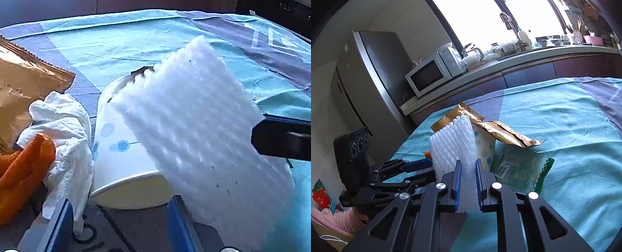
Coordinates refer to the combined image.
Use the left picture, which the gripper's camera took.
The distance between the lens and the spot at (300, 44) is 0.542m.
The camera is separated from the paper cup at (125, 165) by 0.139m.
Seen from the camera, the spot at (297, 89) lies at a depth of 0.342m.
From the paper cup at (125, 165) to the spot at (132, 147) it is 0.011m.
A string stretched from the spot at (300, 44) to the spot at (273, 133) would measure 0.528m.
Of the spot at (236, 33) and the spot at (15, 212), the shallower in depth is the spot at (15, 212).
From the spot at (28, 207) to the spot at (236, 33) it is 0.455m.
